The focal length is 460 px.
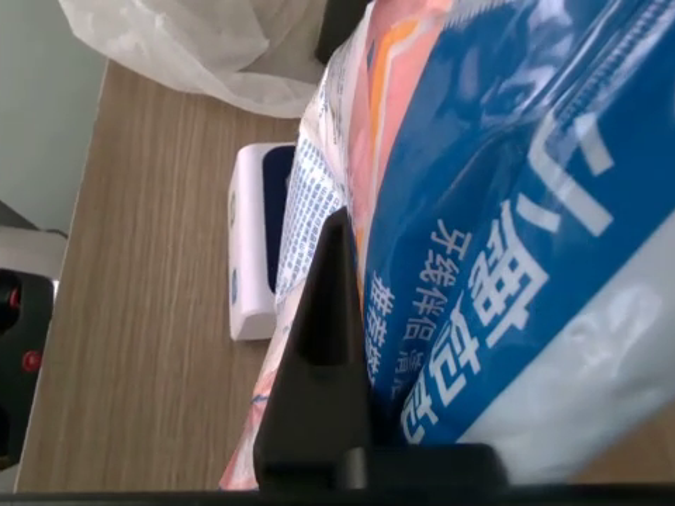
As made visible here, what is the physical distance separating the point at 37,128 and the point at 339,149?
118.5 centimetres

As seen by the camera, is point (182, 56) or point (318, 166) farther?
point (182, 56)

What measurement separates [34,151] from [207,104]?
939 mm

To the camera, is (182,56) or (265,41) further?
(265,41)

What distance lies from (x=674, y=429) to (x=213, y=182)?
12.42 inches

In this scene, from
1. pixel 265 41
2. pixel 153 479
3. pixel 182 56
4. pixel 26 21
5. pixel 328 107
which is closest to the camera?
pixel 328 107

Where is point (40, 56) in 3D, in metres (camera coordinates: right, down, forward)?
(-0.733, -0.484, 1.120)

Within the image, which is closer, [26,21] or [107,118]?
[107,118]

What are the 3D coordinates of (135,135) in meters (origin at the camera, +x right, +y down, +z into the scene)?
(-0.124, -0.072, 0.281)

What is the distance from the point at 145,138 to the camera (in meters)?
0.282

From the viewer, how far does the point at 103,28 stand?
0.916 feet

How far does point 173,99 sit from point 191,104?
0.012 metres

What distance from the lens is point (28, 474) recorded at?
0.202m

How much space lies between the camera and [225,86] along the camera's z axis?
0.261 m

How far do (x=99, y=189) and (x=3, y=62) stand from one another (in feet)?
3.740

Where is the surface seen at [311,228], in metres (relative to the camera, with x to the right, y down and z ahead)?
(-0.007, -0.007, 0.132)

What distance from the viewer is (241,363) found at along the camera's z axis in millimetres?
235

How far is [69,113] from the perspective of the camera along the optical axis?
107.7 cm

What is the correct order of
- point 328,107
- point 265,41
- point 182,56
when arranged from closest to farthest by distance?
point 328,107
point 182,56
point 265,41

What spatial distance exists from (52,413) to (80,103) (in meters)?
1.096

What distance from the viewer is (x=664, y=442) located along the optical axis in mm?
268

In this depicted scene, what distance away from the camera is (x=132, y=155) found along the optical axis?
10.84 inches

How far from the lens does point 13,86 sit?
1.072 meters
